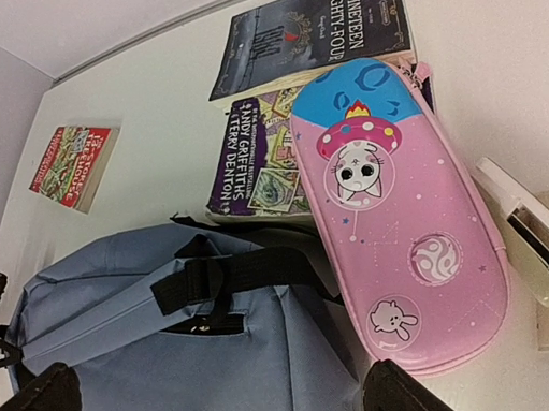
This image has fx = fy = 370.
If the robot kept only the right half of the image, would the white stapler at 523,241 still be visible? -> yes
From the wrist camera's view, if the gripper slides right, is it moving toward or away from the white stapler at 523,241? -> toward
